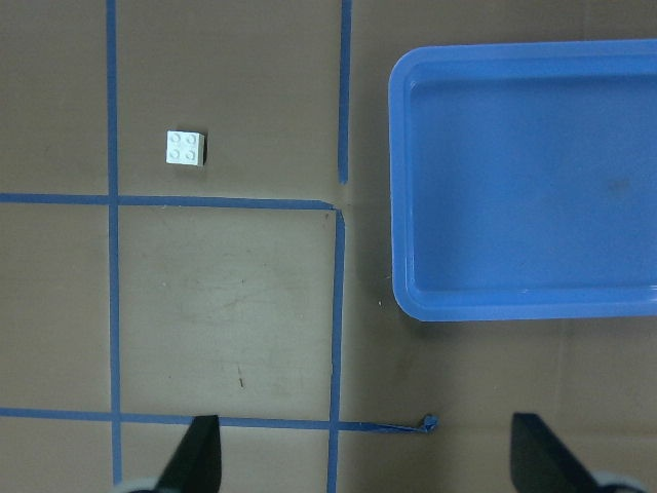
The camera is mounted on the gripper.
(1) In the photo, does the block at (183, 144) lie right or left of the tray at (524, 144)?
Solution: left
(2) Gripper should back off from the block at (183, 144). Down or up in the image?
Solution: down
